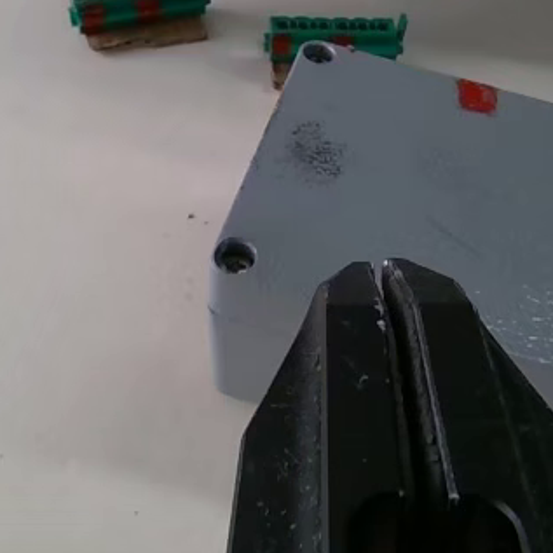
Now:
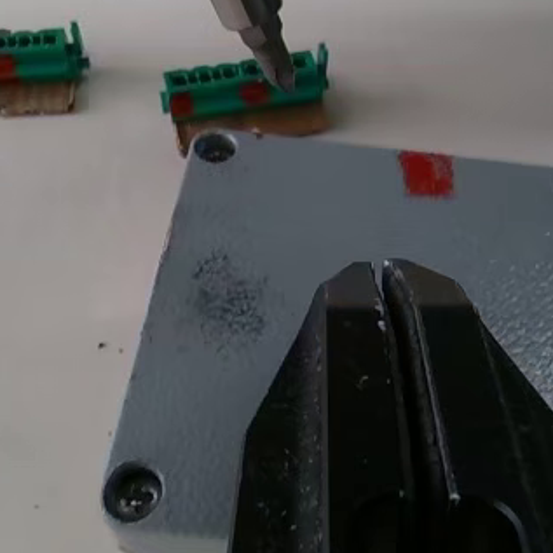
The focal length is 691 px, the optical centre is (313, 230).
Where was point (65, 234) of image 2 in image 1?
[170, 131]
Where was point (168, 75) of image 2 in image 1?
[274, 19]
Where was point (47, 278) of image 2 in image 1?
[153, 161]
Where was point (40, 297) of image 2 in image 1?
[146, 174]
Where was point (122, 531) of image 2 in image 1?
[222, 281]
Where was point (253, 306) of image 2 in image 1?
[334, 159]
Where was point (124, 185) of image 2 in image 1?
[223, 103]
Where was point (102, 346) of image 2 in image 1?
[191, 217]
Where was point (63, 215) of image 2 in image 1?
[170, 117]
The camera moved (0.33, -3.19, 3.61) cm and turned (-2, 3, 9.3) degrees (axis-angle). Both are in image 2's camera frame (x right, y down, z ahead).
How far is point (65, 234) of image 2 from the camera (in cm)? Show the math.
Match in image 1: (170, 131)
Lens distortion: small
Corrected for the turn = (170, 131) rotated by (2, -3, -9.3) degrees = (115, 133)
Shift in y = 133 - 234 = -101 px
Pixels from centre = 133 - 230 = -97 px
Depth = (focal length × move down - pixels from centre × move ahead) / shift = (691 × (-3.19) - (-97) × 3.61) / (-101) = (-2204.29 - (-350.17)) / (-101) = -1854.12 / (-101) = 18.4 cm
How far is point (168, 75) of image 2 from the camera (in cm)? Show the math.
Match in image 1: (274, 19)
Lens distortion: small
Corrected for the turn = (274, 19) rotated by (2, -3, -9.3) degrees = (201, 3)
Shift in y = 3 - 75 = -72 px
Pixels from centre = 3 - 230 = -227 px
Depth = (focal length × move down - pixels from centre × move ahead) / shift = (691 × (-3.19) - (-227) × 3.61) / (-72) = (-2204.29 - (-819.47)) / (-72) = -1384.82 / (-72) = 19.2 cm
